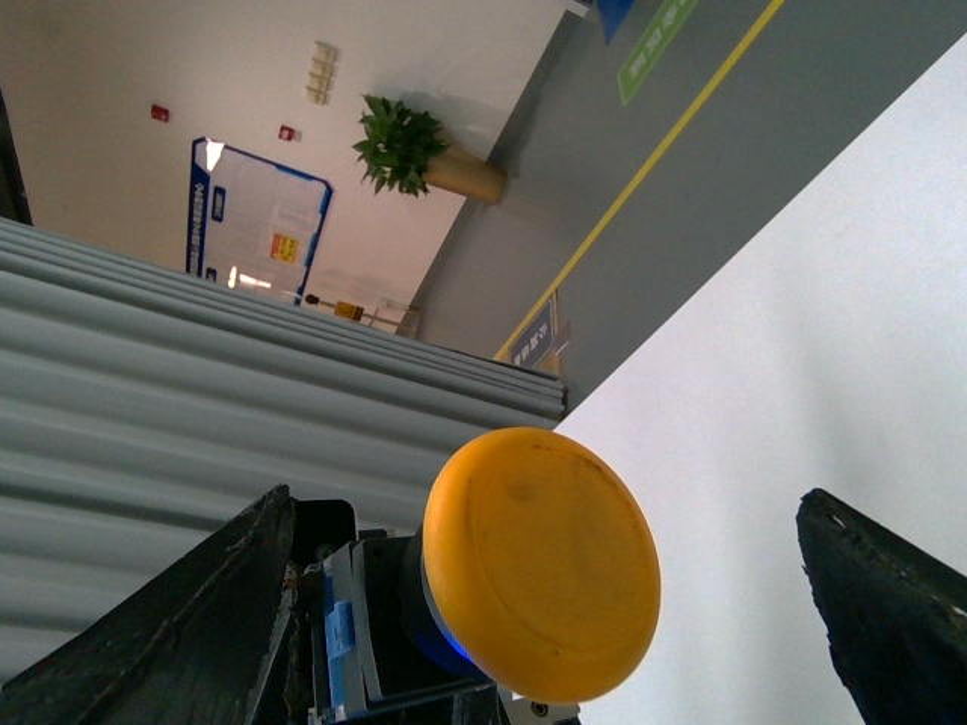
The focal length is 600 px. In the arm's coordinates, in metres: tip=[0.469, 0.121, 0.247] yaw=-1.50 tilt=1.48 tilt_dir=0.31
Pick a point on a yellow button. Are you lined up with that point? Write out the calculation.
Yellow button: pixel (543, 564)
Going straight down, the gripper lands: right of the image
Error right in the image ≈ 0.015 m (as if seen from straight overhead; perspective puts the point's pixel left of the landing spot)
Error up in the image ≈ -0.020 m
Image right, in the arm's axes = (cos(yaw), sin(yaw)) = (cos(-1.50), sin(-1.50)) = (0.071, -0.997)
Image up, in the arm's axes = (-sin(yaw), cos(yaw)) = (0.997, 0.071)
Move = error right · image right + error up · image up = 0.015 · (0.071, -0.997) + (-0.020) · (0.997, 0.071) = (-0.019, -0.016) m
Goal = tip + move = (0.469, 0.121) + (-0.019, -0.016) = (0.450, 0.105) m
Length of the move = √((-0.019)² + (-0.016)²) = 0.025 m
Lined up (within 0.02 m)? 0.025 ≥ 0.02, so no
